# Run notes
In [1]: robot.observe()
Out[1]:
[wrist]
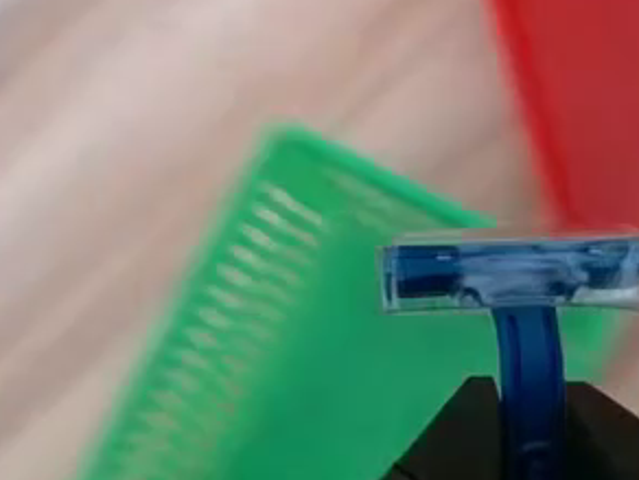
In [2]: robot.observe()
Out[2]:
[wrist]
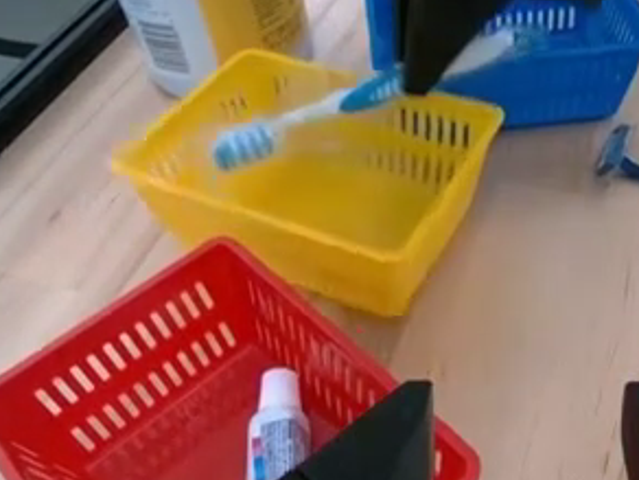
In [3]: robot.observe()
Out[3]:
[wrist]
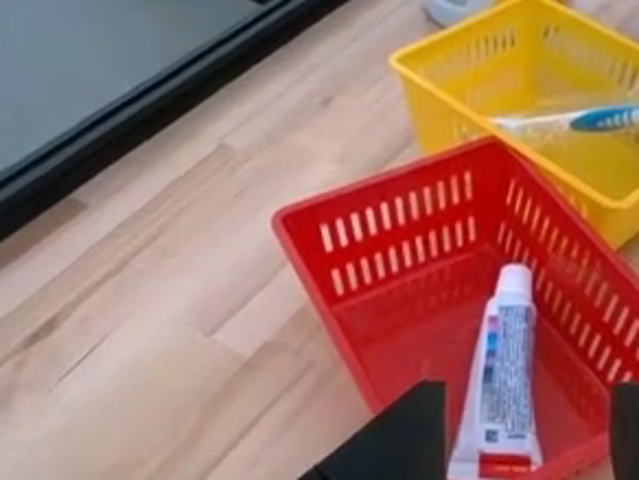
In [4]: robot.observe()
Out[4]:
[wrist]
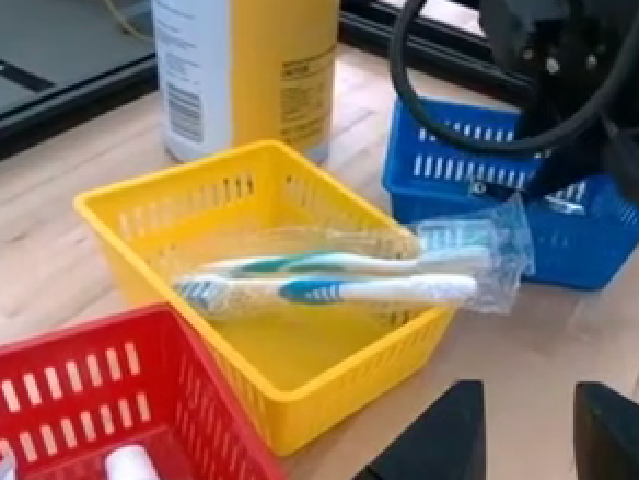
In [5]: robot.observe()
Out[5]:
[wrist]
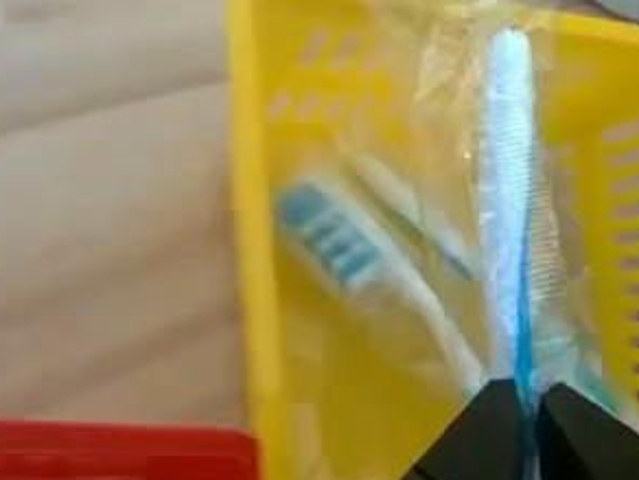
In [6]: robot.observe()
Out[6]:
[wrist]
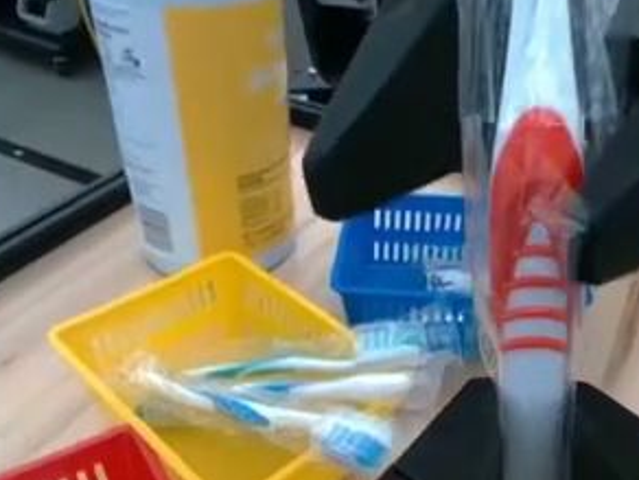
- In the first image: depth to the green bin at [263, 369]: 247 mm
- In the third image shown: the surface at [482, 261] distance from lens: 336 mm
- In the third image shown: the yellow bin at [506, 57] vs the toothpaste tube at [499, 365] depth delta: 135 mm
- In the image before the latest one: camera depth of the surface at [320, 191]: 167 mm
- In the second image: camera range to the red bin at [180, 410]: 316 mm
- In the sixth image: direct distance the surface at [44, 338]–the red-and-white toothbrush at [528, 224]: 425 mm
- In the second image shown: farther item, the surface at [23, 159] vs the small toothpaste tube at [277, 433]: the surface at [23, 159]
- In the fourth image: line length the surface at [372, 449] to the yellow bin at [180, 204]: 156 mm
